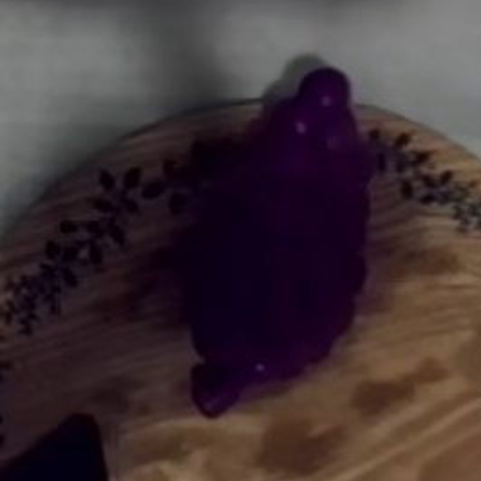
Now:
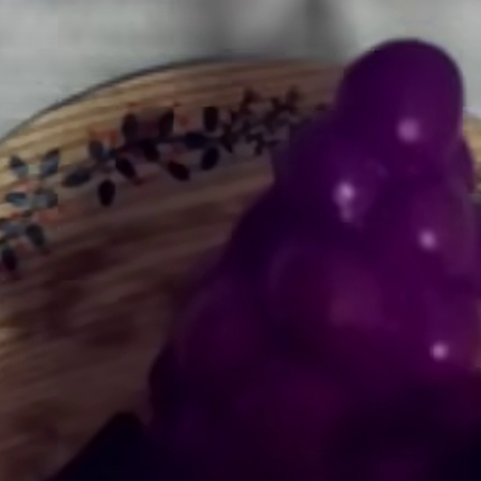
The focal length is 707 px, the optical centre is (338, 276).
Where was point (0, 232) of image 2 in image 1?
[89, 233]
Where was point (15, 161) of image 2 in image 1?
[104, 175]
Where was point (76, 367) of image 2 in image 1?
[146, 346]
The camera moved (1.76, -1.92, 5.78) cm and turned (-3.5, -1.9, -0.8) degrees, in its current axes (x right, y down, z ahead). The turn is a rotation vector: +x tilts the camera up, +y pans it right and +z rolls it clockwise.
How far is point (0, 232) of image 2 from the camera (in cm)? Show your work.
In image 1: (89, 233)
Lens distortion: too large to triangulate
Depth by eye ≈ 19.5 cm
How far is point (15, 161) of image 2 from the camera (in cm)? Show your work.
In image 1: (104, 175)
Lens distortion: too large to triangulate
Depth by eye ≈ 19.1 cm
